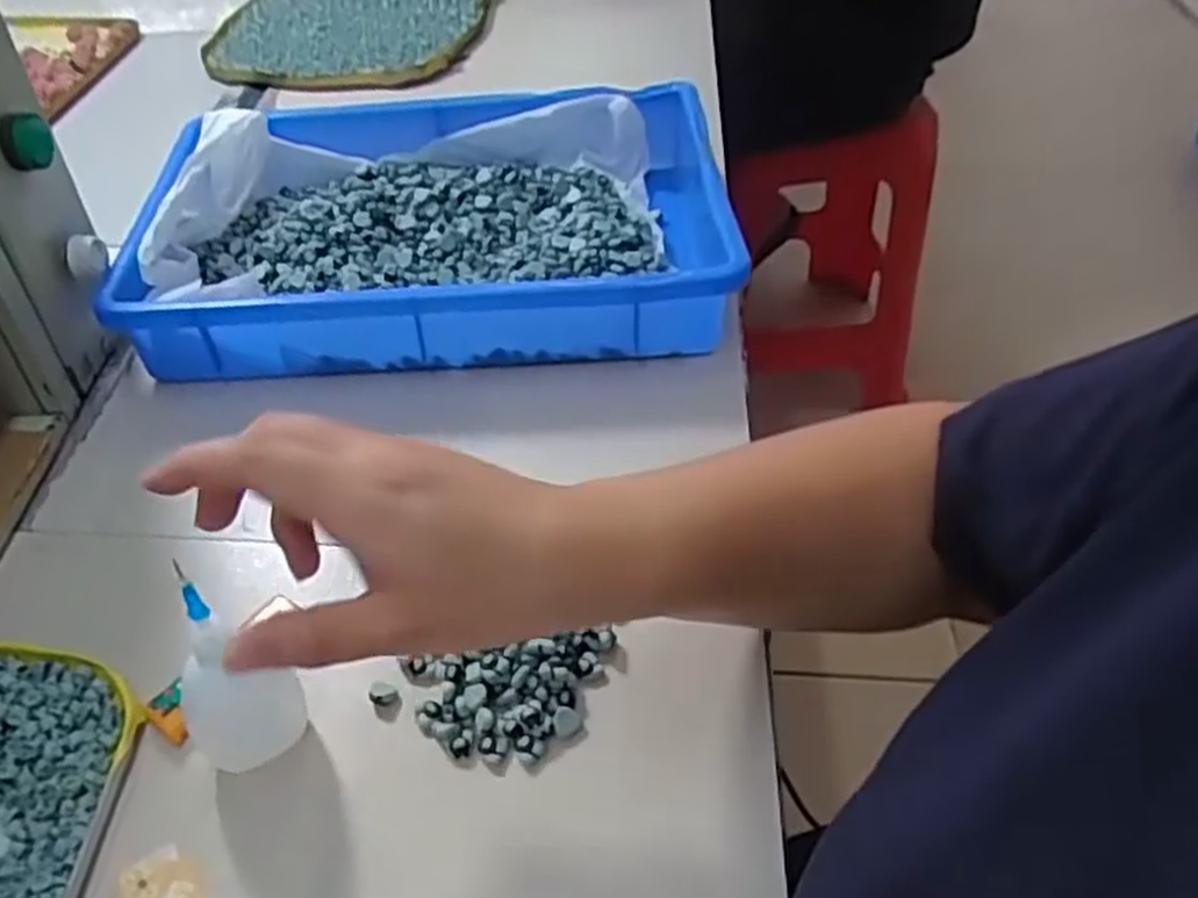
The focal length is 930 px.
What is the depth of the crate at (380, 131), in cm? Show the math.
Endpoints: (100, 291), (746, 250)
True span ≈ 42.0 cm
Span in the image = √((746 − 100)² + (291 − 250)²) = 647 px
Depth = focal length × true span / span in the image = 930 × 42.0 / 647 = 60.4 cm
